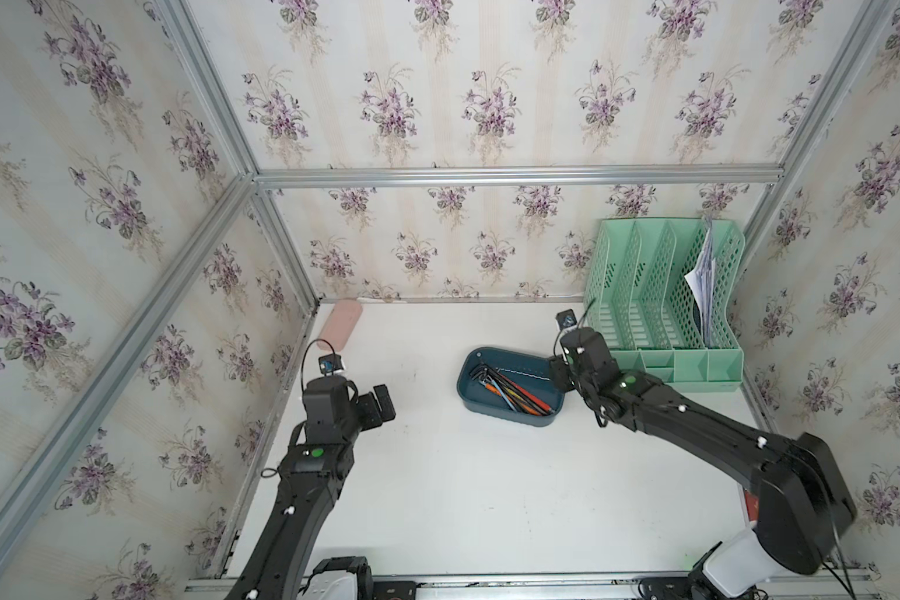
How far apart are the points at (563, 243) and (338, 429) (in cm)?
77.7
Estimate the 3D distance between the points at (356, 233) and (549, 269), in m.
0.527
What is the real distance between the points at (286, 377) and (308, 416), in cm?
58.2
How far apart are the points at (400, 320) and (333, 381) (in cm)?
64.8
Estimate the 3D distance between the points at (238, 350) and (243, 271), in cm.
17.9
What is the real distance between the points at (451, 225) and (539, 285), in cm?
31.7
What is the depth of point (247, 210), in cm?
97.4
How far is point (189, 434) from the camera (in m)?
0.796
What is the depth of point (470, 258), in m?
1.177
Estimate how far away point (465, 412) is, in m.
0.996
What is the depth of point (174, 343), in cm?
76.1
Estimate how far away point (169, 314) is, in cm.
69.4
